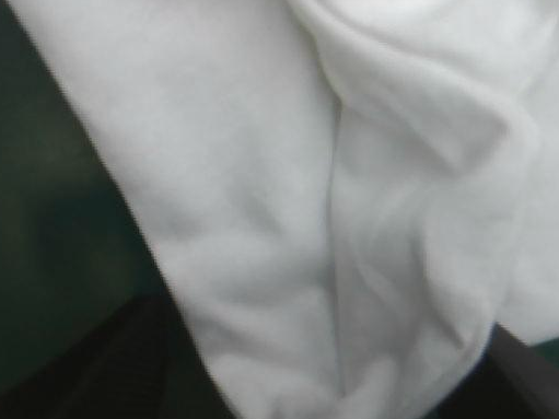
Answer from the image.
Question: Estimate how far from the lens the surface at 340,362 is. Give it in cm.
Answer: 11.7 cm

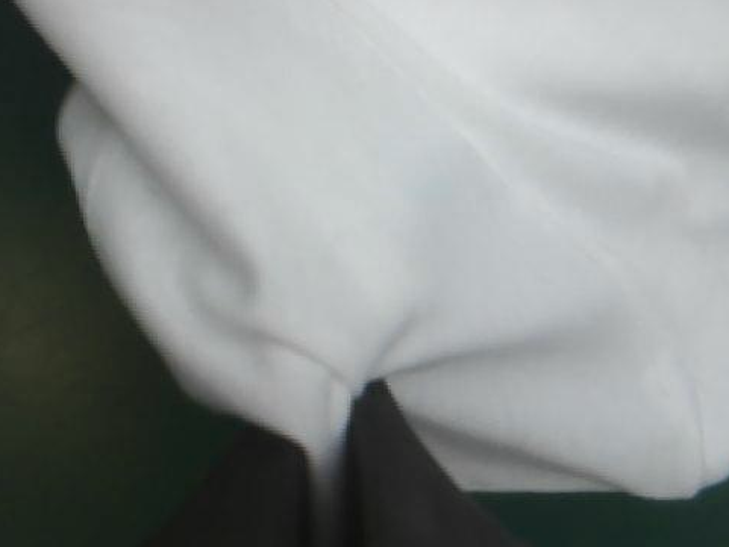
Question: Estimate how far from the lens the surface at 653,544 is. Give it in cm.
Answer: 23.5 cm

